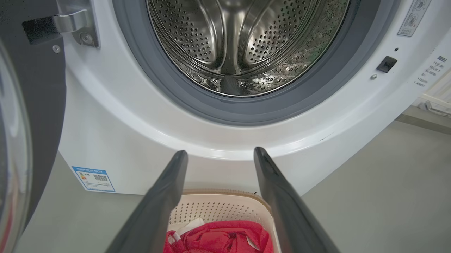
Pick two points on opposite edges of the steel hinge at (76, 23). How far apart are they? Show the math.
Real span: about 3.9 cm
Endpoints: (54, 23), (95, 23)
Span in the image = 95 - 54 = 41 px
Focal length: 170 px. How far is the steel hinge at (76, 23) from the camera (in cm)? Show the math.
Depth = focal length * real span / span in the image = 170 * 3.9 / 41 = 16.2 cm
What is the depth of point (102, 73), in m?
0.218
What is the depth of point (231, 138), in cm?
32.2
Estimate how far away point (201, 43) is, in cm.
50.8
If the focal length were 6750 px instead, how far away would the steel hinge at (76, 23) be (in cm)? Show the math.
Depth = focal length * real span / span in the image = 6750 * 3.9 / 41 = 642.1 cm
